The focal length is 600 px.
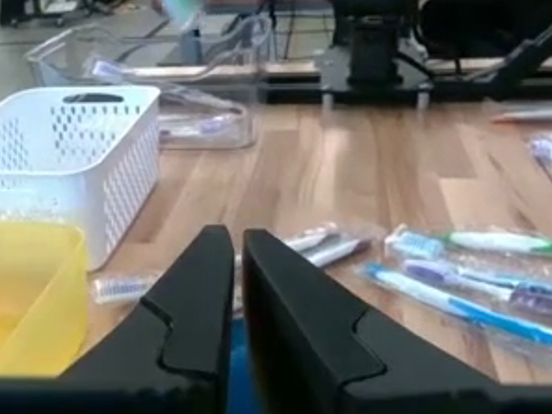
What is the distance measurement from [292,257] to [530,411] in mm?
57

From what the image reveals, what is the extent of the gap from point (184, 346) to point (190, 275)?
2.0 cm

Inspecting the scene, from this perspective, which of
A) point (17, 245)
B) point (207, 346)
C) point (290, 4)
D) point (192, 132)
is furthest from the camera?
point (290, 4)

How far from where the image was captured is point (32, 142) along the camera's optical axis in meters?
0.59

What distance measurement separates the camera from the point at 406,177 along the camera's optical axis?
0.58m

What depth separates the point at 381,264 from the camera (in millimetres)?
448

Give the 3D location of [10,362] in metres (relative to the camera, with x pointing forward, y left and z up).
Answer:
(0.275, 0.126, -0.075)

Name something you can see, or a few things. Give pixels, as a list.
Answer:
- clear bin (140, 54)

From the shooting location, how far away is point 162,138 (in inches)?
26.31

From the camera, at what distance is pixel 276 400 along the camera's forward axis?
0.09 metres

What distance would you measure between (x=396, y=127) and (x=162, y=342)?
0.67 metres

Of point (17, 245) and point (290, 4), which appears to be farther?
point (290, 4)

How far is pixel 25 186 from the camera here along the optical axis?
0.40 m

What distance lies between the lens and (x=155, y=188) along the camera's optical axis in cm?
57.6

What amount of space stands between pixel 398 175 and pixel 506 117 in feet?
0.66

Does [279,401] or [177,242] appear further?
[177,242]

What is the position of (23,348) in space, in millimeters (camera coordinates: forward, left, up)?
(287, 125, -70)

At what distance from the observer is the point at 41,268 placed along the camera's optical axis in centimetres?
37.8
